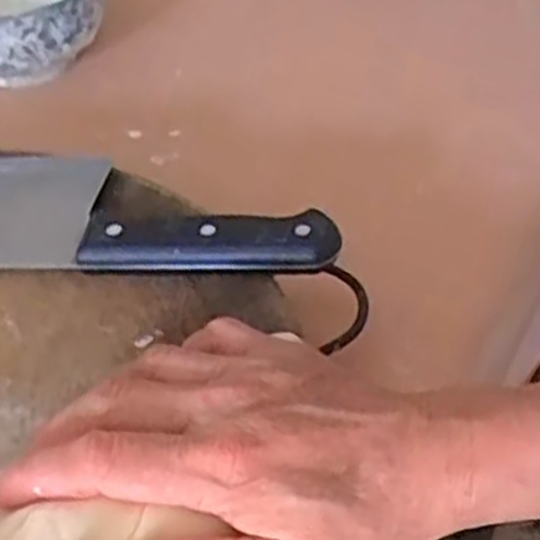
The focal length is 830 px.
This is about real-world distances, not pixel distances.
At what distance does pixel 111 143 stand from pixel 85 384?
235 mm

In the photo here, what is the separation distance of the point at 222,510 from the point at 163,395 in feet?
0.145

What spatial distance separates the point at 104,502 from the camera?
251mm

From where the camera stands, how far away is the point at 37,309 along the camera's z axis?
37.3cm

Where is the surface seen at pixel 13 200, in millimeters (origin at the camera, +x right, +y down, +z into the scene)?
(-119, -30, 418)

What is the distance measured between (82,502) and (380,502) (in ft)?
0.293

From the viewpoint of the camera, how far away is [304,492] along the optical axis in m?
0.246

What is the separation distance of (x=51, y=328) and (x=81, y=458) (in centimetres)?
12.3

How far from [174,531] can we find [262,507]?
29mm

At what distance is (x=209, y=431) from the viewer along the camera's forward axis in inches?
10.13

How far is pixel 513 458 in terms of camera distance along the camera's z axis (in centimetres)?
25.4

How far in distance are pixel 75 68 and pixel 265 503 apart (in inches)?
16.85

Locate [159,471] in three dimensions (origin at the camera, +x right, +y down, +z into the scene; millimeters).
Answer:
(-32, 60, 248)

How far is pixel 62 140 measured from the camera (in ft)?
1.799

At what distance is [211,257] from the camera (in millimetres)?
367

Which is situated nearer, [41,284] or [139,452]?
[139,452]

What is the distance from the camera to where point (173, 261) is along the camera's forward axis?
0.370 metres

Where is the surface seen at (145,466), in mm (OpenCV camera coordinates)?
(-36, 59, 248)

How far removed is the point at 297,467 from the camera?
25.0 cm
